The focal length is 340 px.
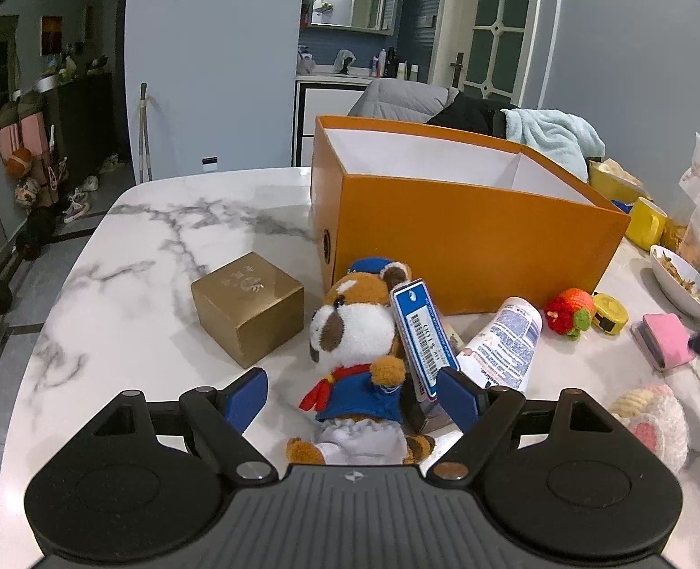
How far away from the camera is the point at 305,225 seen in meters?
0.37

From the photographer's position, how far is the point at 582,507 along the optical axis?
3.9 cm

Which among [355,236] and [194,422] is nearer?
[194,422]

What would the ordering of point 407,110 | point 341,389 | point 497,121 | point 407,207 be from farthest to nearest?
point 407,110 > point 497,121 > point 407,207 > point 341,389

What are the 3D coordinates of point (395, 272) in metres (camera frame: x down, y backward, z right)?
(-0.006, -0.178, 0.024)

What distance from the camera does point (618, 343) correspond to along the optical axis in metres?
0.27

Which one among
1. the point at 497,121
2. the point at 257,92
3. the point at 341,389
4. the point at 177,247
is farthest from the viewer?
the point at 257,92

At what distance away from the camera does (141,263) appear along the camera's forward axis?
0.29 meters

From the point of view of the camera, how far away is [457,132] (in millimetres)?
382

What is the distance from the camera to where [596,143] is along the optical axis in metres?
0.61

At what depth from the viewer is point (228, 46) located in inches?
49.93

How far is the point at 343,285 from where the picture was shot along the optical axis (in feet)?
0.60

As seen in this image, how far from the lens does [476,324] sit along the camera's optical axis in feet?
0.89

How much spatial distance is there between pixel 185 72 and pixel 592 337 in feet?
6.00

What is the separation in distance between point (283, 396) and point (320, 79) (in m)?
1.84

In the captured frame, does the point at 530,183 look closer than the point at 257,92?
Yes

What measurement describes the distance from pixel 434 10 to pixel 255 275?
84.34 inches

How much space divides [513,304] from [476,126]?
73.0 centimetres

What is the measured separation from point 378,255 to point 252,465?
0.587 feet

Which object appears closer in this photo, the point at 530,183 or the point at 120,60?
the point at 530,183

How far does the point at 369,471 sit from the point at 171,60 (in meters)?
1.84

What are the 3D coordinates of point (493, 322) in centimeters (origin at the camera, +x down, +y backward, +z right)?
(2.8, -23.0, 10.5)

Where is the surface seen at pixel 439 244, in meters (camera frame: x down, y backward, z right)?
(-0.028, -0.227, 0.062)
